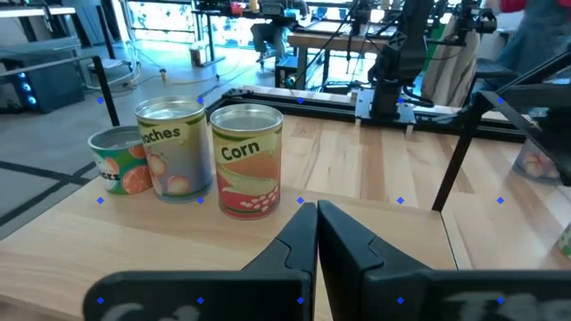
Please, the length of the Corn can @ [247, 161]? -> 11.7 cm
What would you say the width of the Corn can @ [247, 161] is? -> 6.1 cm
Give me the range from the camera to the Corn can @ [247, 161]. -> 25.9 cm
